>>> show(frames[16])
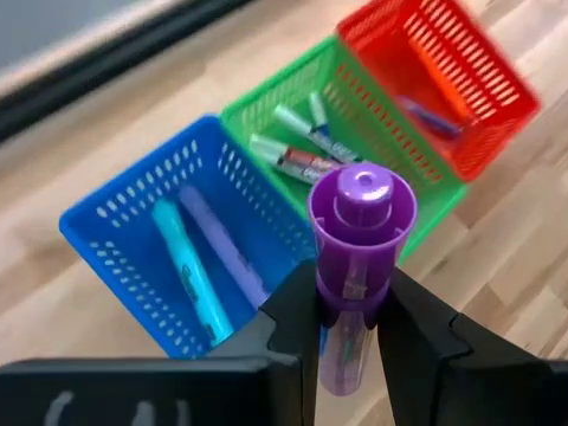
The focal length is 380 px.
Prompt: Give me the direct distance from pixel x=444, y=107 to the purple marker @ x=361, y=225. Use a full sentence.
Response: In the real scene, pixel x=444, y=107 and the purple marker @ x=361, y=225 are separated by 32.4 cm, point to point.

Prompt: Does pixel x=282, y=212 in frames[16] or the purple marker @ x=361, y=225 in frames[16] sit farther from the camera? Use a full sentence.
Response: Of pixel x=282, y=212 in frames[16] and the purple marker @ x=361, y=225 in frames[16], the one farther from the camera is pixel x=282, y=212 in frames[16].

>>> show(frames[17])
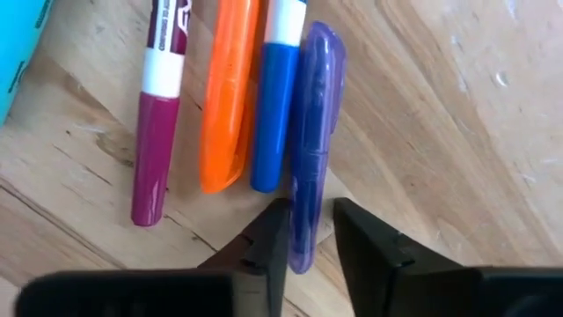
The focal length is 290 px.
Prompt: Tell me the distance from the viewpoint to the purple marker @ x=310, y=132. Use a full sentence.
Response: The range from the camera to the purple marker @ x=310, y=132 is 8.0 cm.

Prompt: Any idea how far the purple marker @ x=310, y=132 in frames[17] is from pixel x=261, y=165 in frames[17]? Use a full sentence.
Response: In the real scene, the purple marker @ x=310, y=132 in frames[17] and pixel x=261, y=165 in frames[17] are separated by 1.6 cm, point to point.

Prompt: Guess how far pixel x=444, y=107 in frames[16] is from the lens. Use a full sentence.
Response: From the lens, pixel x=444, y=107 in frames[16] is about 34.4 cm away.

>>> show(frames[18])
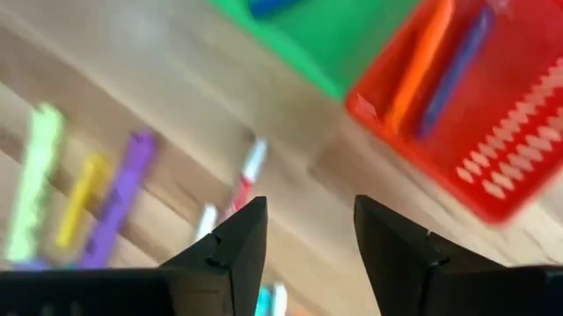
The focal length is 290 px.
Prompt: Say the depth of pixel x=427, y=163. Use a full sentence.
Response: Seen from the camera, pixel x=427, y=163 lies at a depth of 15.1 cm.

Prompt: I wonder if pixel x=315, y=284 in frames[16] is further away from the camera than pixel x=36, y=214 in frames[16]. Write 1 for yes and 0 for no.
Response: 0

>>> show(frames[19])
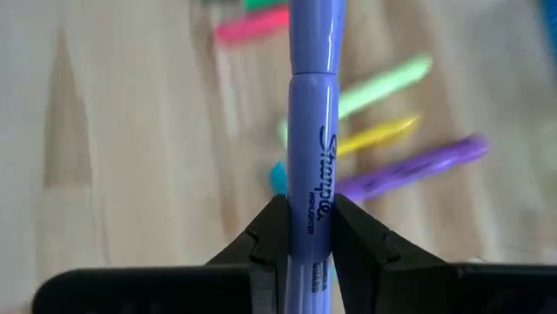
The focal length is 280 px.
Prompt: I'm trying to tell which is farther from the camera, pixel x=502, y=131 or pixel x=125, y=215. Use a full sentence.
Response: Comparing pixel x=502, y=131 with pixel x=125, y=215, the object at greater depth is pixel x=502, y=131.

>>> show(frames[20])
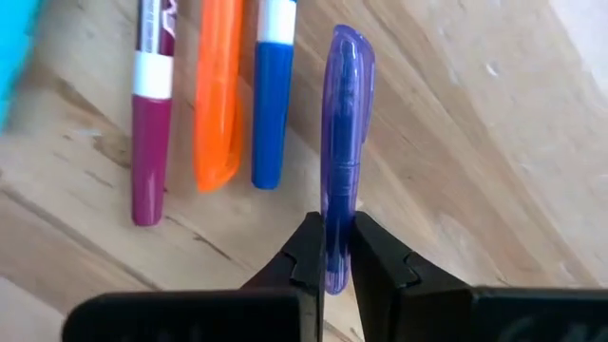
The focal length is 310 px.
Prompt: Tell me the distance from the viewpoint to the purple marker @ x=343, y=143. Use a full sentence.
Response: In camera coordinates, the purple marker @ x=343, y=143 has a depth of 9.0 cm.

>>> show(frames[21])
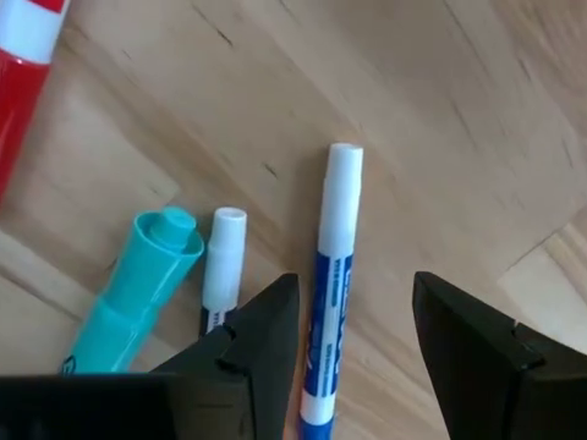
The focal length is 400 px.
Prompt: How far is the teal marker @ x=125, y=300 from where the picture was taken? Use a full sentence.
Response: In this image, the depth of the teal marker @ x=125, y=300 is roughly 10.5 cm.

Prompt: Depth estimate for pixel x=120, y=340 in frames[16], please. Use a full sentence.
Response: In camera coordinates, pixel x=120, y=340 in frames[16] has a depth of 27.1 cm.

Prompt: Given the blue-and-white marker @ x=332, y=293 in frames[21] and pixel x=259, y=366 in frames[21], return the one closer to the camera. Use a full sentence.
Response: Comparing the blue-and-white marker @ x=332, y=293 in frames[21] and pixel x=259, y=366 in frames[21], the smaller distance from the camera belongs to pixel x=259, y=366 in frames[21].

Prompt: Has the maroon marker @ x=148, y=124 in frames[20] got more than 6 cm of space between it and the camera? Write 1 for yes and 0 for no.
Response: 1

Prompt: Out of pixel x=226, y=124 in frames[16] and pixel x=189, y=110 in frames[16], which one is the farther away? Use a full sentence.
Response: Comparing pixel x=189, y=110 in frames[16] and pixel x=226, y=124 in frames[16], the more distant object is pixel x=189, y=110 in frames[16].

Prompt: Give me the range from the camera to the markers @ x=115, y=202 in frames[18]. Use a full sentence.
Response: The camera's distance to the markers @ x=115, y=202 in frames[18] comes out to 20.4 cm.

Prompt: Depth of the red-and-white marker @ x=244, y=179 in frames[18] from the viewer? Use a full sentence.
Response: As far as I can tell, the red-and-white marker @ x=244, y=179 in frames[18] is 20.5 cm from the camera.

